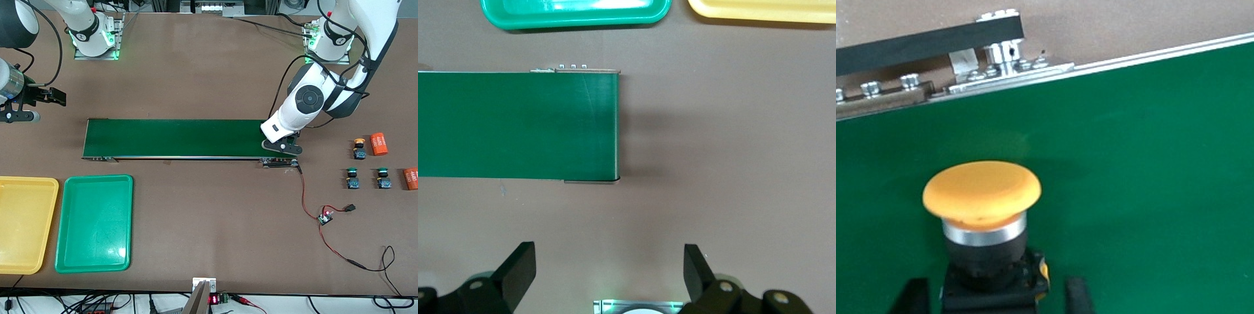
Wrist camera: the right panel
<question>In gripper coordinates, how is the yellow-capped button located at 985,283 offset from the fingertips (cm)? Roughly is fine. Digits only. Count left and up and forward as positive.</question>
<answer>0, 1, -2</answer>
